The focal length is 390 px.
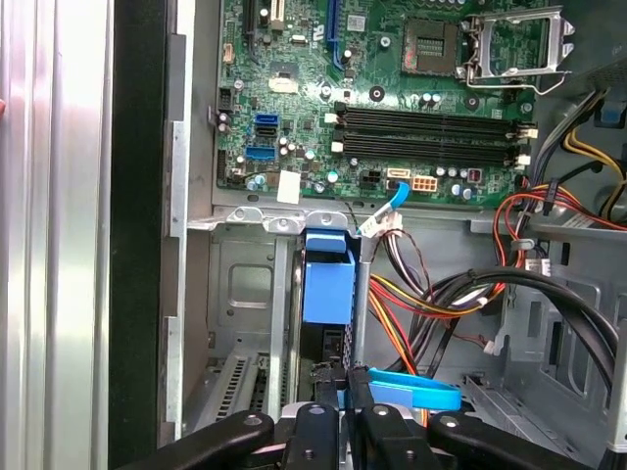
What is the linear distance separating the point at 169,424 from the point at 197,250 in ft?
0.451

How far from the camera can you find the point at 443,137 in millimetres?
304

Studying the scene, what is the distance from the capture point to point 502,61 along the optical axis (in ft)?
0.989

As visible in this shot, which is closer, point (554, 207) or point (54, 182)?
point (554, 207)

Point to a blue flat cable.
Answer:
(411, 392)

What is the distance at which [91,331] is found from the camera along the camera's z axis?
32.7cm

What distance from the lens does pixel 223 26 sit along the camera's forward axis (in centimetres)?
29.6

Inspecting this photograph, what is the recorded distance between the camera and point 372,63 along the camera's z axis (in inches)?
11.86

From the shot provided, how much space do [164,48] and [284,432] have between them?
0.138 m

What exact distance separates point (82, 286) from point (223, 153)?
167 mm

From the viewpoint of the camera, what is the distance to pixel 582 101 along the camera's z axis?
298 millimetres

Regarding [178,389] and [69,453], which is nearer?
[178,389]

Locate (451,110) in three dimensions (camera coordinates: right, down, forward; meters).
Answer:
(0.109, -0.102, 0.305)

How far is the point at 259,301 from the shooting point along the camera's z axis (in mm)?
328

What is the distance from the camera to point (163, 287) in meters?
0.153

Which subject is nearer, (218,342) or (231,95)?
(231,95)

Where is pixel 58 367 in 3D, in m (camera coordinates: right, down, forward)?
(-0.219, 0.110, 0.328)

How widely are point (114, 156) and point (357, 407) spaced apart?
0.406 ft

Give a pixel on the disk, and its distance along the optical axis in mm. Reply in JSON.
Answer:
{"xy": [327, 278], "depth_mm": 168}
